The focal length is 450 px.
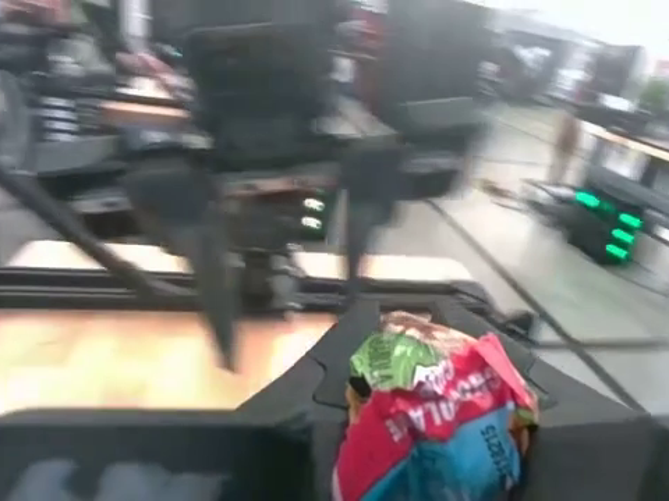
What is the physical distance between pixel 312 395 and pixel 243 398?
47.6 centimetres

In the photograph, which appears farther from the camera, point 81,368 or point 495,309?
point 495,309

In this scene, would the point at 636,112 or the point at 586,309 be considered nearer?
the point at 586,309

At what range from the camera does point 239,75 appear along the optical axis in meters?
0.173

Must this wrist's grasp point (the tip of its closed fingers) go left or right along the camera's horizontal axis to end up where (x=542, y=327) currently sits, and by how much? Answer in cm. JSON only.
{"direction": "right", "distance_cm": 109.4}

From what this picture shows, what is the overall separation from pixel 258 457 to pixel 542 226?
403.6cm

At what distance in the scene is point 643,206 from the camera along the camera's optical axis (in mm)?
2908

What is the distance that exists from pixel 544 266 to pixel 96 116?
106.46 inches

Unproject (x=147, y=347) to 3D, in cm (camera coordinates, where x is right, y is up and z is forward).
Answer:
(-22.6, -11.7, 55.9)

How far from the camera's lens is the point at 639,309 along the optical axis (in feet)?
8.575

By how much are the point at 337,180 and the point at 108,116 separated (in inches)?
69.67

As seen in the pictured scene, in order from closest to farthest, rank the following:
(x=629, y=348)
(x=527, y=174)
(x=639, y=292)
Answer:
1. (x=629, y=348)
2. (x=639, y=292)
3. (x=527, y=174)

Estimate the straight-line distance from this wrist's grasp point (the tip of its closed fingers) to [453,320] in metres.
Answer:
0.019

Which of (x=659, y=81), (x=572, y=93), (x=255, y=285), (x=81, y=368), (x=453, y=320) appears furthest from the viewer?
(x=572, y=93)

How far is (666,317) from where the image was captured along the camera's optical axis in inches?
101.03

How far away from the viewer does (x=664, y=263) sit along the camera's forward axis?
314.9cm

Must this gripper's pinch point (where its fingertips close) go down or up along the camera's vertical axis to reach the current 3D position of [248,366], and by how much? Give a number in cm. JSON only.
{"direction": "down", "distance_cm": 12.2}

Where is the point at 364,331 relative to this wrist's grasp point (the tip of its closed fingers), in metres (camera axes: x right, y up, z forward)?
(-0.011, 0.003, -0.025)

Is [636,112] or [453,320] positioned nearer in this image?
[453,320]

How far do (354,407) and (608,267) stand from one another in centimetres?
360.6

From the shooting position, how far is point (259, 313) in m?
0.652

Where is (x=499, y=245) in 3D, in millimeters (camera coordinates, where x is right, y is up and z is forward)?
(1196, 36, 3207)

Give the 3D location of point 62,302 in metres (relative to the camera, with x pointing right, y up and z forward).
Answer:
(-0.353, -0.068, 0.604)

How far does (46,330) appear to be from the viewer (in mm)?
565

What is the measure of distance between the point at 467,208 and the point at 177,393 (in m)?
3.621

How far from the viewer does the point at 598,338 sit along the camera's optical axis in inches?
90.29

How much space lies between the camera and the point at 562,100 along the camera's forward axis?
4.008 m
